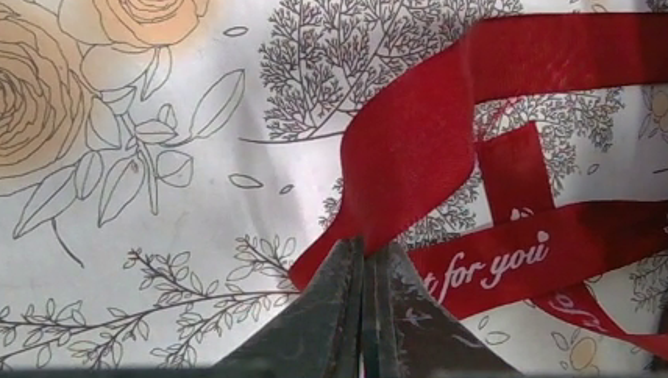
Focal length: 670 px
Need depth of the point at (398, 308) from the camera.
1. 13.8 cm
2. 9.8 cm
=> 2
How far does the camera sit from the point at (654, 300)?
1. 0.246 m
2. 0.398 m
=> 1
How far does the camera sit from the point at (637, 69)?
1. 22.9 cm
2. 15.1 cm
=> 1
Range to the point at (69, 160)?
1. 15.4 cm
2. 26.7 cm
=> 1
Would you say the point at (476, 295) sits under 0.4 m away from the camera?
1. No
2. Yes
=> 2
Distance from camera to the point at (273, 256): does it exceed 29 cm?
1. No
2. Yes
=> 1
